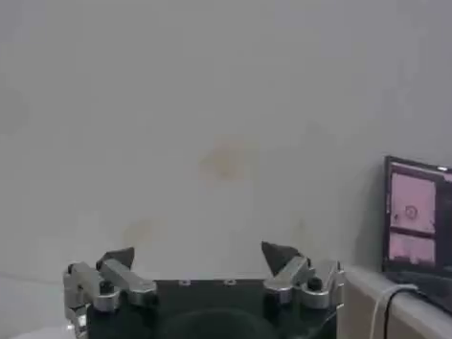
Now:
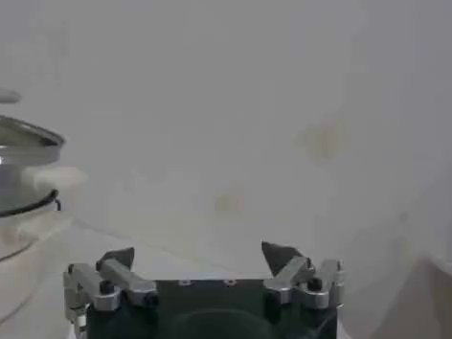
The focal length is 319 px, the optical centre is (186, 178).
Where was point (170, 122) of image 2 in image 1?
[70, 154]
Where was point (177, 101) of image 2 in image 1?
[75, 133]
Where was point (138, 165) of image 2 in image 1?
[39, 201]
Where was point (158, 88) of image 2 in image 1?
[53, 121]
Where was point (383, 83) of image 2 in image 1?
[269, 106]
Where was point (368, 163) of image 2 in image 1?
[264, 180]
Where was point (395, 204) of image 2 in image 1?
[292, 216]
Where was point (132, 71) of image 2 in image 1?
[24, 104]
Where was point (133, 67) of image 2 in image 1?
[25, 100]
